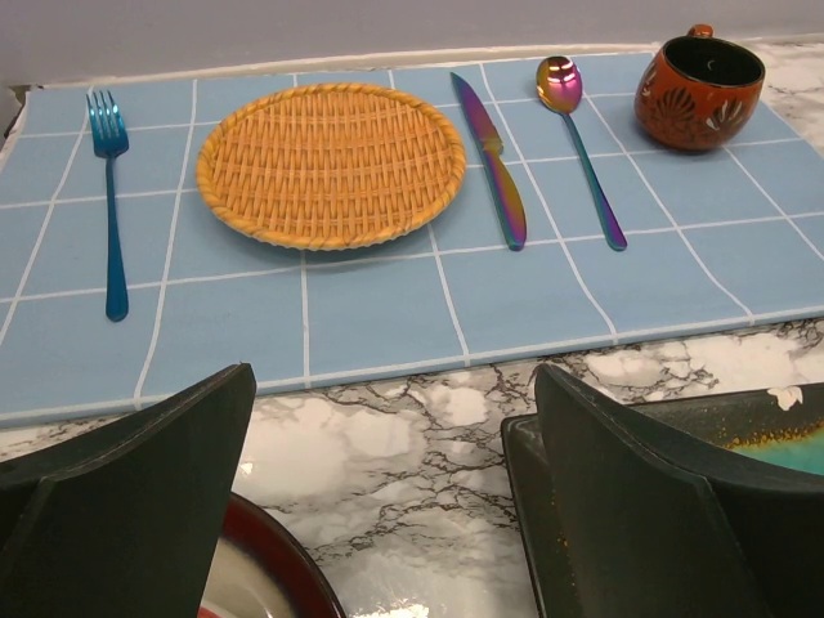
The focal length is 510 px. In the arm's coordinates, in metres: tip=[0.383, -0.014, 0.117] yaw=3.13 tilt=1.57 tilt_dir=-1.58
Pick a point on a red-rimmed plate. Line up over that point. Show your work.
Red-rimmed plate: at (264, 576)
Where the gripper would land: (399, 498)
Error right in the image: about -0.051 m
Error up in the image: about -0.036 m
Image right, in the arm's axes = (cos(yaw), sin(yaw)) = (cos(3.13), sin(3.13)) = (-1.000, 0.012)
Image up, in the arm's axes = (-sin(yaw), cos(yaw)) = (-0.012, -1.000)
Move = error right * image right + error up * image up = -0.051 * (-1.000, 0.012) + (-0.036) * (-0.012, -1.000) = (0.051, 0.035) m
Goal = tip + move = (0.383, -0.014) + (0.051, 0.035) = (0.434, 0.021) m
Length of the move = sqrt(0.051^2 + 0.035^2) = 0.062 m
Lined up to begin with (within 0.02 m)? 0.062 >= 0.02, so no
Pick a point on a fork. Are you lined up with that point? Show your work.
Fork: at (110, 138)
Where the gripper would land: (399, 498)
Error right in the image: about -0.217 m
Error up in the image: about 0.253 m
Image right, in the arm's axes = (cos(yaw), sin(yaw)) = (cos(3.13), sin(3.13)) = (-1.000, 0.012)
Image up, in the arm's axes = (-sin(yaw), cos(yaw)) = (-0.012, -1.000)
Move = error right * image right + error up * image up = -0.217 * (-1.000, 0.012) + 0.253 * (-0.012, -1.000) = (0.214, -0.256) m
Goal = tip + move = (0.383, -0.014) + (0.214, -0.256) = (0.597, -0.270) m
Length of the move = sqrt(0.214^2 + (-0.256)^2) = 0.334 m
Lined up (within 0.02 m)? 0.334 >= 0.02, so no
